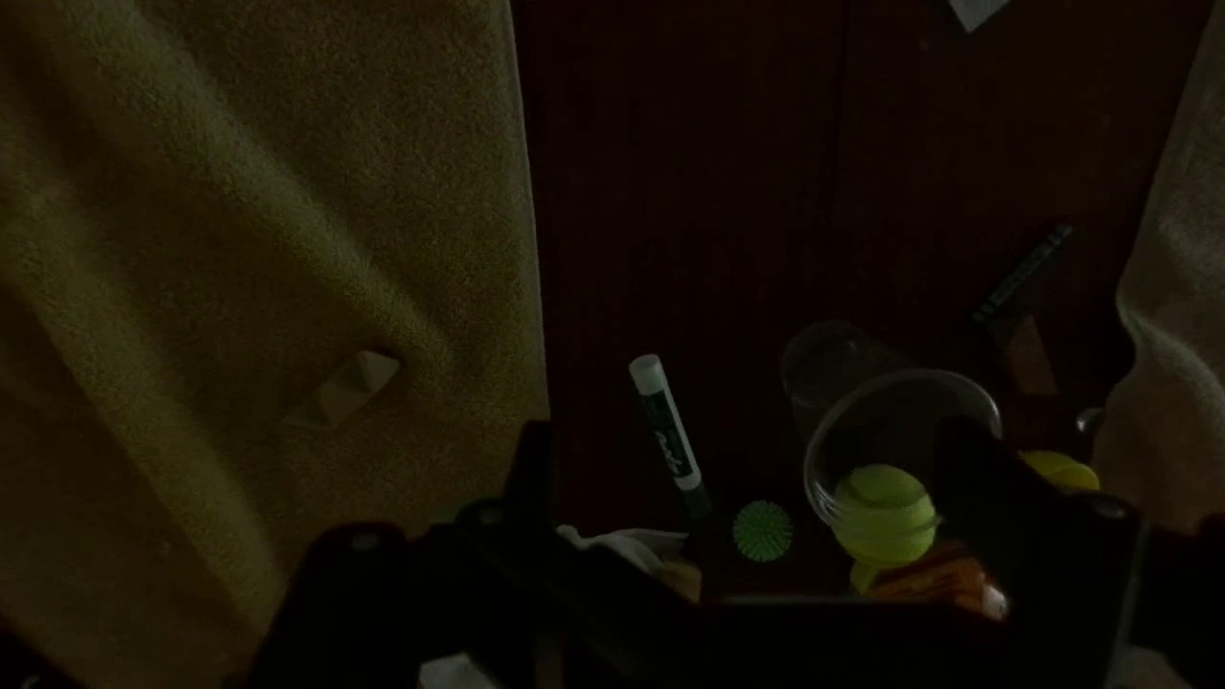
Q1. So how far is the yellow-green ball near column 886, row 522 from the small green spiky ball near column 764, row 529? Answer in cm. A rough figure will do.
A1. Straight line: 8 cm.

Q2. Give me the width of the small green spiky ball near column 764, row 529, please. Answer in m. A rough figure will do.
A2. I'd put it at 0.04 m.

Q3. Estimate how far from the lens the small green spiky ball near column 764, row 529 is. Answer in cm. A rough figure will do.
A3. 46 cm, roughly.

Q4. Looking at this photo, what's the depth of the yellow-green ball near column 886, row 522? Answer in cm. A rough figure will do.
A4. Roughly 42 cm from the viewpoint.

